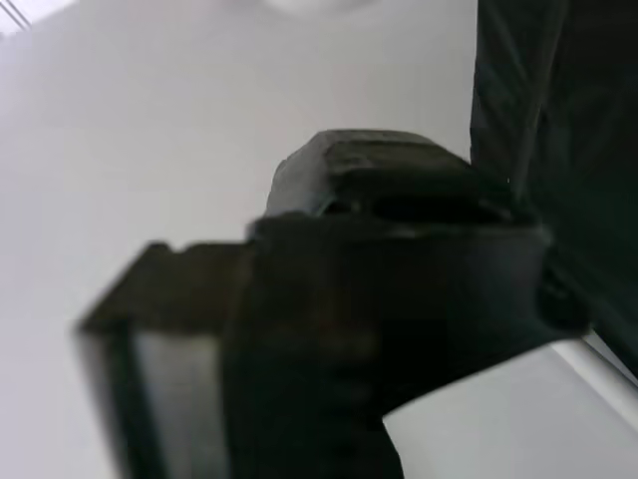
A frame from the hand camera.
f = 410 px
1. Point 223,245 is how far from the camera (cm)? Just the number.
8.0
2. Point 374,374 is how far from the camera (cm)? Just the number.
6.1
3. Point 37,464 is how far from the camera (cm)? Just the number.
41.6
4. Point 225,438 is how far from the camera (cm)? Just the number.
5.0
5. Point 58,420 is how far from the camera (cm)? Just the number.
43.6
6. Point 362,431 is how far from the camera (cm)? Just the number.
7.7
